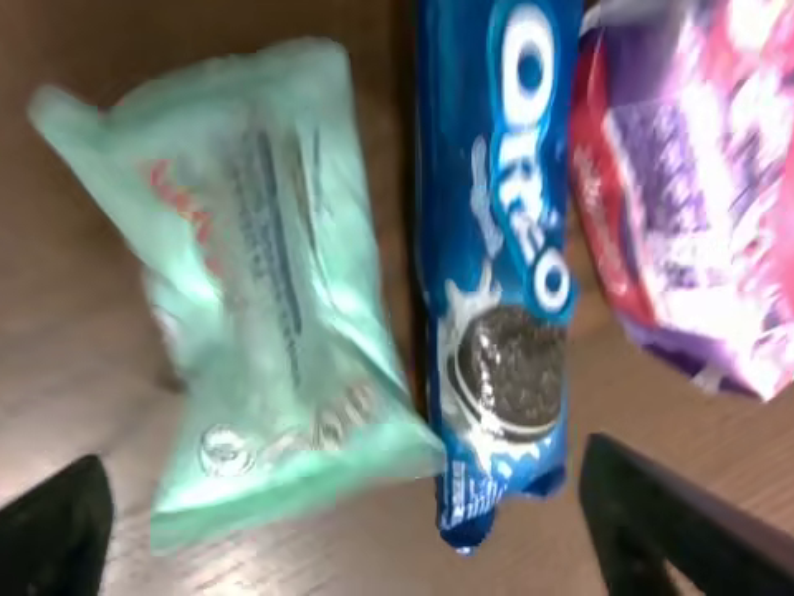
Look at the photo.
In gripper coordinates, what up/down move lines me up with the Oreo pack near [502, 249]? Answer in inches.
Go 0.9 inches up.
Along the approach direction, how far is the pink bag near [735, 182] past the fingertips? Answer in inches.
2.8 inches.
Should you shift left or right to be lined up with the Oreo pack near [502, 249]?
My answer: right.
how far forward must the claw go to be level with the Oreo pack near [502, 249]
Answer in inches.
Roughly 2.6 inches ahead of the tips.
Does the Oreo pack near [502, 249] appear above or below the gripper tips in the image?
The Oreo pack near [502, 249] appears above the gripper tips in the image.
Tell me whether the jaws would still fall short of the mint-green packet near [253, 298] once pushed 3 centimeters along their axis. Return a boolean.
true
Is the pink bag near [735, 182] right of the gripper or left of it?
Right, as far as I can tell.
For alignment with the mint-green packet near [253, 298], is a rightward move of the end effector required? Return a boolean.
false
